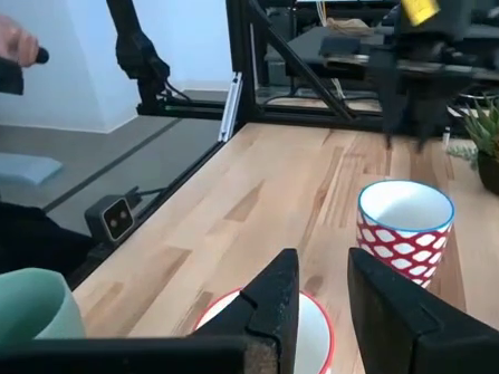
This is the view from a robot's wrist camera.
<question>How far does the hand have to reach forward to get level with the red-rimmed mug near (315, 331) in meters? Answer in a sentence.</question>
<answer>The approach depth from the fingertips to the red-rimmed mug near (315, 331) is about 0.081 meters.</answer>
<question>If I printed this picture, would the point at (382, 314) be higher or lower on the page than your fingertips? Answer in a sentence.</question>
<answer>The point at (382, 314) is lower in the picture.</answer>
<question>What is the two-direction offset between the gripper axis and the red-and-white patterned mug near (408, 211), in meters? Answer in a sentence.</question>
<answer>The in-plane displacement from the gripper axis to the red-and-white patterned mug near (408, 211) amounts to 0.101 meters to the right and 0.075 meters down.</answer>
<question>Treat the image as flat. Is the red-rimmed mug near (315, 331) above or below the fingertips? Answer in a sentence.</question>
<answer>The red-rimmed mug near (315, 331) appears below the fingertips in the image.</answer>
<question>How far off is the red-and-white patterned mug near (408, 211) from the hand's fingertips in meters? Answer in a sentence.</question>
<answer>The straight-line distance between the gripper tips and the red-and-white patterned mug near (408, 211) is 0.262 meters.</answer>
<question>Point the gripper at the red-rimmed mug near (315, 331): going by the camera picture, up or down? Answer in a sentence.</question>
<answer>From the wrist cam's viewpoint, getting the tool on the red-rimmed mug near (315, 331) means going down.</answer>
